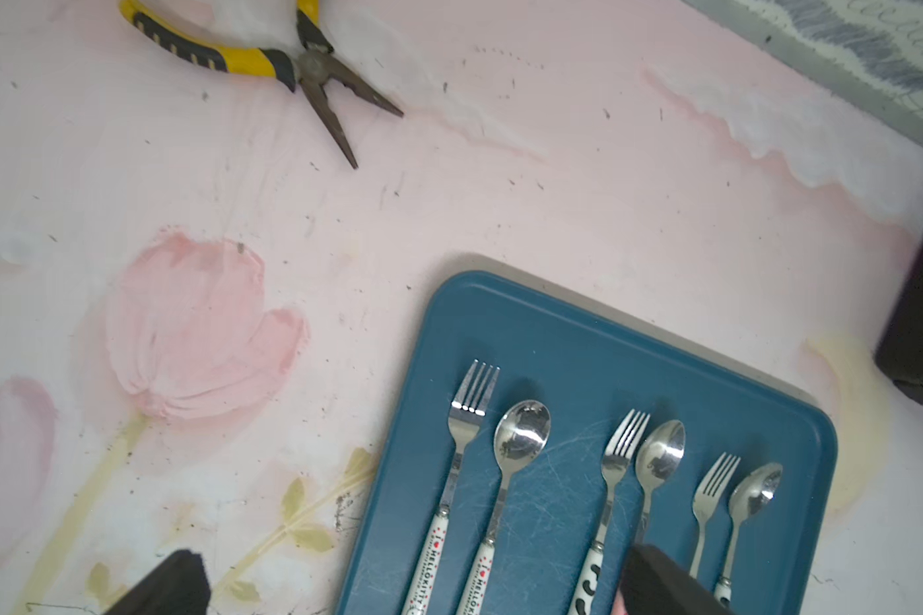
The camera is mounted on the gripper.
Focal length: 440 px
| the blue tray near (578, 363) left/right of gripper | Right. |
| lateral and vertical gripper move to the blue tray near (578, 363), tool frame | Right: 0.118 metres, then down: 0.082 metres. |
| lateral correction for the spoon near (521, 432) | Right. |
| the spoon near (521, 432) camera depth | 0.294 metres. |
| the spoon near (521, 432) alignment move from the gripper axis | Right: 0.070 metres, then down: 0.105 metres. |
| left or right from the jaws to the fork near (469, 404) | Right. |
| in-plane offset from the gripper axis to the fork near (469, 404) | Right: 0.036 metres, then down: 0.092 metres. |
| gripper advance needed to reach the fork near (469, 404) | 0.181 metres. |
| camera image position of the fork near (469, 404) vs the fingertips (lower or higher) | Higher. |
